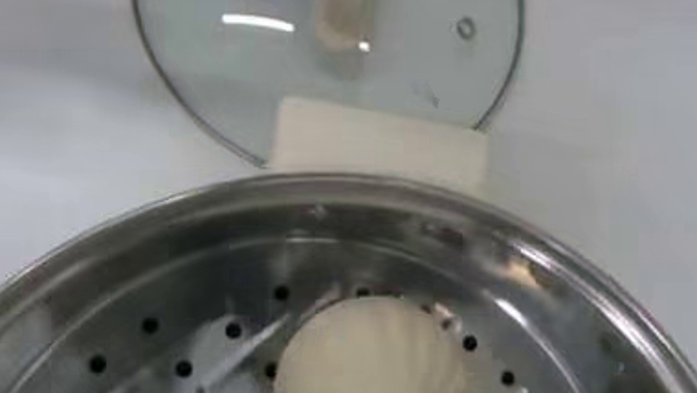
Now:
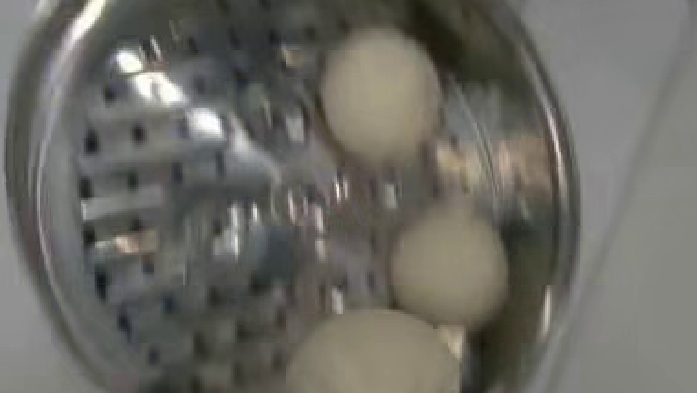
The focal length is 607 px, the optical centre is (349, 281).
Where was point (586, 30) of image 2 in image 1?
[621, 5]
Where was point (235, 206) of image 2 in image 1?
out of view
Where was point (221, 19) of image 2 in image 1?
[101, 387]
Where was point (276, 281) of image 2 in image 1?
out of view
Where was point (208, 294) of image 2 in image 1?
out of view
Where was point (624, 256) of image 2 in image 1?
out of view
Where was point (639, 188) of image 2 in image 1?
out of view
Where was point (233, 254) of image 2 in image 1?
out of view
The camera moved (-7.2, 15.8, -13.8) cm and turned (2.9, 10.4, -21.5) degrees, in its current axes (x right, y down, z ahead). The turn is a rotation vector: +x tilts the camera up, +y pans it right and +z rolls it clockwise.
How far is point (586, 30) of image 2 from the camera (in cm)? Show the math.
Match in image 1: (621, 5)
Lens distortion: small
With the camera's turn undone = (621, 5) rotated by (-2.9, -10.4, 21.5) degrees = (564, 147)
Shift in y = 147 - 30 = 117 px
Pixels from centre = 147 - 281 = -134 px
Depth = (focal length · move down - pixels from centre · move ahead) / shift = (607 · 15.8 - (-134) · (-13.8)) / 117 = (9590.6 - 1849.2) / 117 = 7741.4 / 117 = 66.2 cm
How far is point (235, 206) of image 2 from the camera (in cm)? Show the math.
Match in image 1: out of view, so can't triangulate
Estimated depth ≈ 34.5 cm
